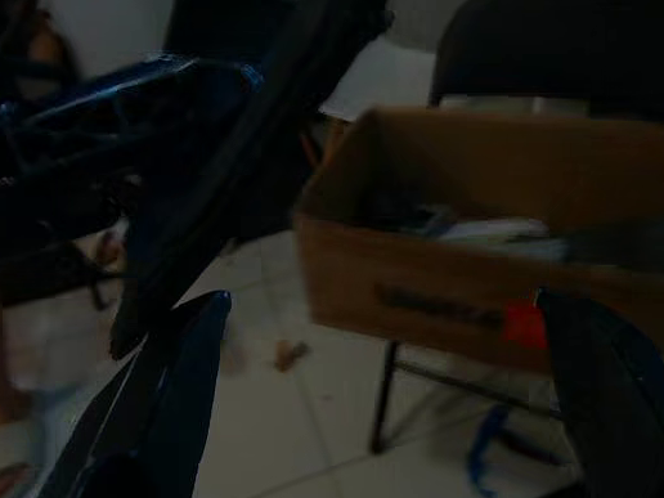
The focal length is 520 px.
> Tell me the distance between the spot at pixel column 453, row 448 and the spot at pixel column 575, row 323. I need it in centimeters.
They're about 83.6 cm apart.
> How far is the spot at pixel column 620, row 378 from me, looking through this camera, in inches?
Estimated at 3.0 in.
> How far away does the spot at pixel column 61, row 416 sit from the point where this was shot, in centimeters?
Looks like 100.9 cm.
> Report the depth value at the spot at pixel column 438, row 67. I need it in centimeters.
Around 76.9 cm.
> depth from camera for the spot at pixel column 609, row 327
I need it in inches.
Estimated at 3.4 in.
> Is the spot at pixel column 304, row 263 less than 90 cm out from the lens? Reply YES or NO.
YES
